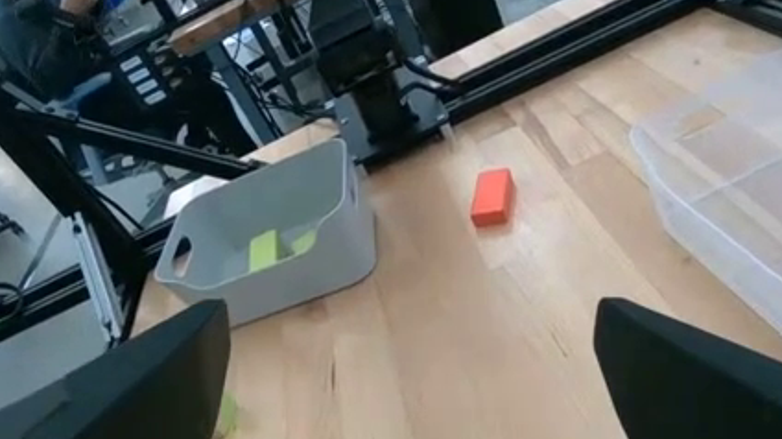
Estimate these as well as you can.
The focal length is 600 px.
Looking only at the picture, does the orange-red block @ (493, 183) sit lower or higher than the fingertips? Higher
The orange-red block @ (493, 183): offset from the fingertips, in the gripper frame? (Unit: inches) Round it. right: 4, down: 4 and forward: 17
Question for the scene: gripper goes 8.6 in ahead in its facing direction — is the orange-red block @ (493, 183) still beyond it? Yep
